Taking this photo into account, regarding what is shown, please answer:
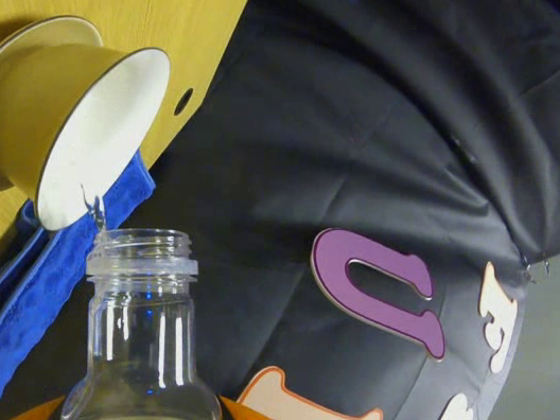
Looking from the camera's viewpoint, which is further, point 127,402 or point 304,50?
point 304,50

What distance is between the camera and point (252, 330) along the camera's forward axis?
49.7 centimetres

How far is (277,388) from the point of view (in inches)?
17.97

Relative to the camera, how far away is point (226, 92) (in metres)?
0.65

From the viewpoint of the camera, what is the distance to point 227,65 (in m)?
0.66

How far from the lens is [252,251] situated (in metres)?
0.57

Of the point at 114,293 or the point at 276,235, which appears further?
the point at 276,235

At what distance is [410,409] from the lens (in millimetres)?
566

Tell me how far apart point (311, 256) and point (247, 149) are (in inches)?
9.96

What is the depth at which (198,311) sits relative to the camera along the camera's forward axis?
1.585 ft

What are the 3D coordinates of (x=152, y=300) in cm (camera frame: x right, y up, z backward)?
(-3.7, -3.1, -9.1)

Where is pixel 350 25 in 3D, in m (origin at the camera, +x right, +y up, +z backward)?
(0.220, 0.491, -0.702)

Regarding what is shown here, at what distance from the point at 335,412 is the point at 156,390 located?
0.52 meters

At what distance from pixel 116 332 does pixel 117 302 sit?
0.036ft

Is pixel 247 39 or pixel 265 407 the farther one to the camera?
pixel 247 39

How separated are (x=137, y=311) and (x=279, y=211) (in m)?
0.55

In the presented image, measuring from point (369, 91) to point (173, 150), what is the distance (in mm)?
445

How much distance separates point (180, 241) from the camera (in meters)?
0.10

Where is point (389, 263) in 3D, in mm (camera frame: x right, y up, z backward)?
(231, -111, -663)

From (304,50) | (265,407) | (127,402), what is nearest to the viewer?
(127,402)

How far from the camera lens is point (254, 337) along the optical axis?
1.610 feet

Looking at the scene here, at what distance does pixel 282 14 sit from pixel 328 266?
0.63 metres

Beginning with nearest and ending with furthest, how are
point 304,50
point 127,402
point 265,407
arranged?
1. point 127,402
2. point 265,407
3. point 304,50
